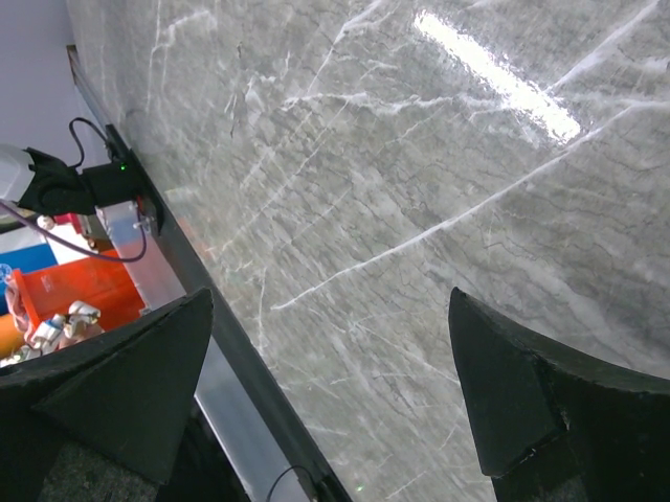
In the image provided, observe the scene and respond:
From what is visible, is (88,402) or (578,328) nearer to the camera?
(88,402)

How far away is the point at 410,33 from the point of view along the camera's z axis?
0.170 metres

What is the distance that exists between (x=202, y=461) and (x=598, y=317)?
1.128 metres

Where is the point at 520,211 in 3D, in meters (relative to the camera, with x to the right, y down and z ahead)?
(0.069, -0.014, 0.160)

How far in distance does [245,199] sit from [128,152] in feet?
1.229

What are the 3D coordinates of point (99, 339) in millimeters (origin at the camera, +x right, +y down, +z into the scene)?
(-59, 22, 99)

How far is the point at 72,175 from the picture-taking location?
0.567 meters

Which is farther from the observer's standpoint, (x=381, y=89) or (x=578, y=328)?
(x=381, y=89)

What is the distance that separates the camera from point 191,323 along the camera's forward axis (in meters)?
0.129

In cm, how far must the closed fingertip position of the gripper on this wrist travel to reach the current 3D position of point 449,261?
7.6

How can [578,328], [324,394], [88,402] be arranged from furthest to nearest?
[324,394]
[578,328]
[88,402]

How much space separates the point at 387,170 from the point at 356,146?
0.025 meters

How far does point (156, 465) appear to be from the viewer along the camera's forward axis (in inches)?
4.16

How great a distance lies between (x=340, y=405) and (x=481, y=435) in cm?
25.2

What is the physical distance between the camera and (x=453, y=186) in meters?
0.181

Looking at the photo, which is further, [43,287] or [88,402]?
[43,287]

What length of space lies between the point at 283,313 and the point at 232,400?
1.142ft

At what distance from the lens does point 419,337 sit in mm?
235

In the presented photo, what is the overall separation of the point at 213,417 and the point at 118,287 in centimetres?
61.5

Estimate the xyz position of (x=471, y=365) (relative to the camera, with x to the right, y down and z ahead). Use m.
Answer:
(0.038, 0.035, 0.122)

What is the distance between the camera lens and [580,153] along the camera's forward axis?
5.35 inches

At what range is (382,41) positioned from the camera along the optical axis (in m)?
0.183

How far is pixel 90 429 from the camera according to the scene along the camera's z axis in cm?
7.9

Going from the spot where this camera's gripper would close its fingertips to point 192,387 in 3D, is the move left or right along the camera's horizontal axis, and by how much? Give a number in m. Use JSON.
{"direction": "left", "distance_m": 0.043}

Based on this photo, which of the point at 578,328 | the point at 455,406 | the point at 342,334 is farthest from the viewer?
the point at 342,334

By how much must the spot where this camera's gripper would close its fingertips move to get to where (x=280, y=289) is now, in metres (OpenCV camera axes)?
(-0.050, 0.017, 0.213)

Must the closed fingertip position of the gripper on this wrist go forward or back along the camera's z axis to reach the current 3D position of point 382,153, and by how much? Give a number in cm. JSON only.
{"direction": "forward", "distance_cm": 5.8}
